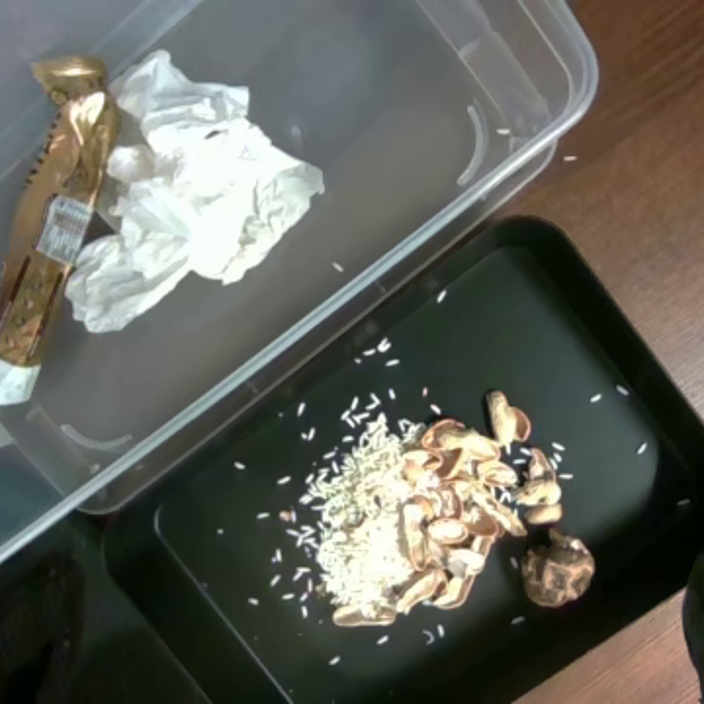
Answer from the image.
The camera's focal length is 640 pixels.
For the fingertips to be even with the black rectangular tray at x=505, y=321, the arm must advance 23 centimeters.
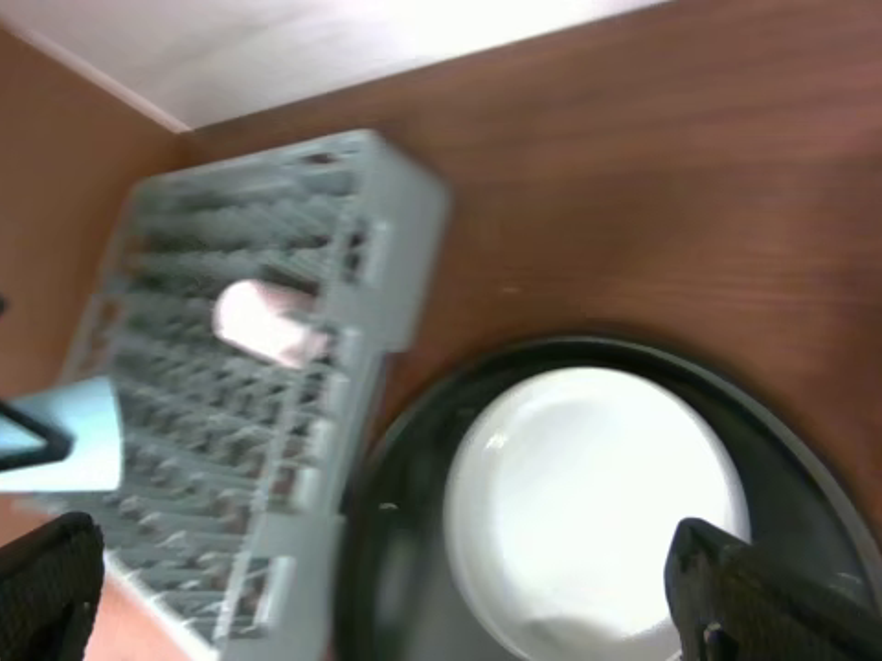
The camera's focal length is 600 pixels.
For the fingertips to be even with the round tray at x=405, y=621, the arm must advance 25 centimeters.
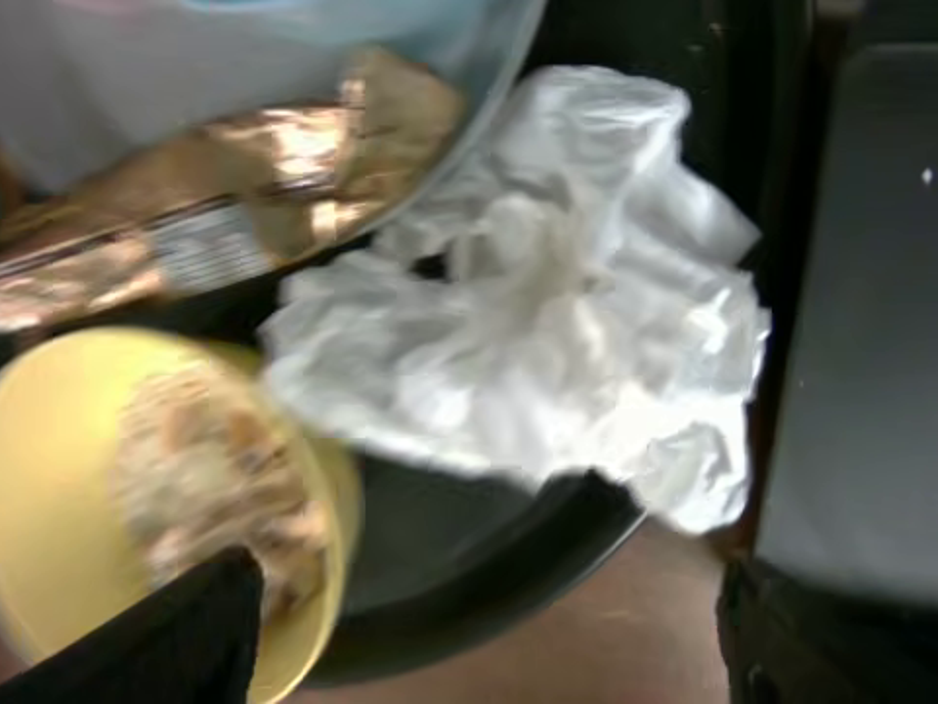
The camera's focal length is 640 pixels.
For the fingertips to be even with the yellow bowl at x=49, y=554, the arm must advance 8 centimeters.
